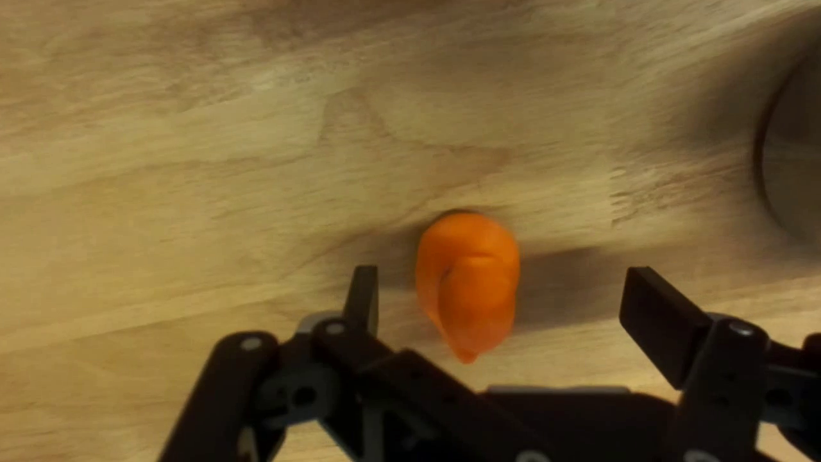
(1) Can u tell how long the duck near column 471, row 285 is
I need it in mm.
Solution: 49mm
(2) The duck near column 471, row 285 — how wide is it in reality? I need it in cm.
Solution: 3.3cm
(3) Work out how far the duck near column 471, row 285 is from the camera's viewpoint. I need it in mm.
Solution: 141mm
